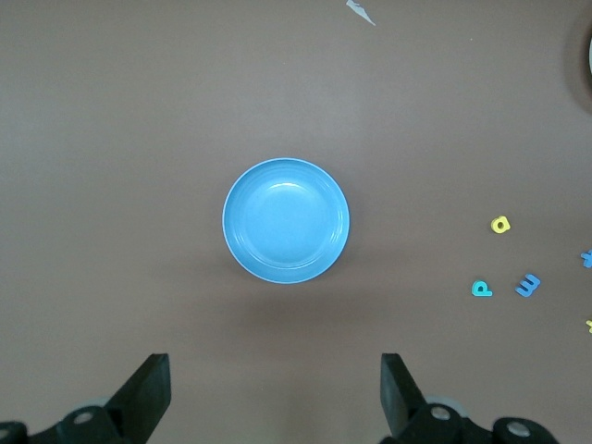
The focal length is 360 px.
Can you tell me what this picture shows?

A round blue plate sits on a plain greyish-brown surface, with a few small colourful letter-shaped pieces to the right and two dark gripper fingers at the bottom edge.

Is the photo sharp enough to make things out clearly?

Yes, it's reasonably clear, with soft, fairly even lighting.

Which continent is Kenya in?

Kenya is in Africa.

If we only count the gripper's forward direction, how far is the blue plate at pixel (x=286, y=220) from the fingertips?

approx. 41.5 centimetres

